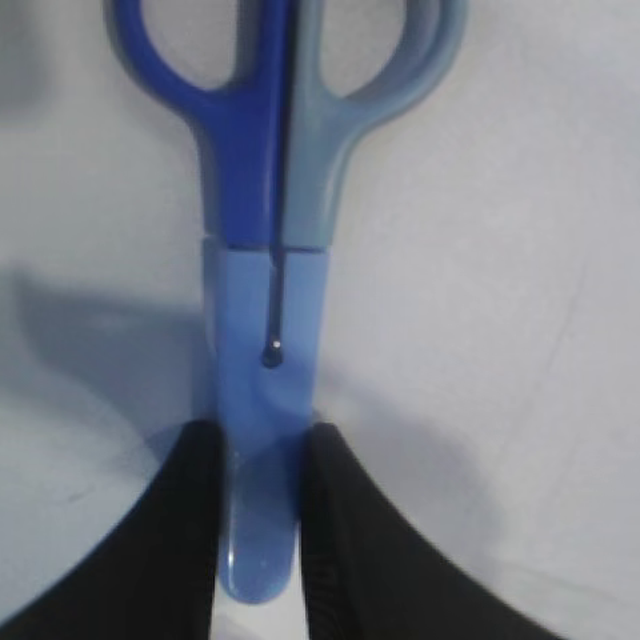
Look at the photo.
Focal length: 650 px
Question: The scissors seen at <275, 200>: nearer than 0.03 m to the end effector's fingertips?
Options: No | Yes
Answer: No

